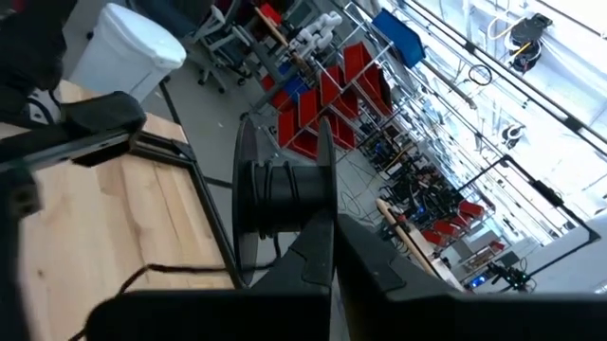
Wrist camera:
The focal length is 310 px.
- farther object (the point at [339, 63] | the point at [444, 116]): the point at [444, 116]
- farther object (the point at [182, 147] | the point at [564, 80]): the point at [564, 80]
- measured depth of the point at [581, 30]: 305 cm
- range to the point at [306, 89]: 338 cm
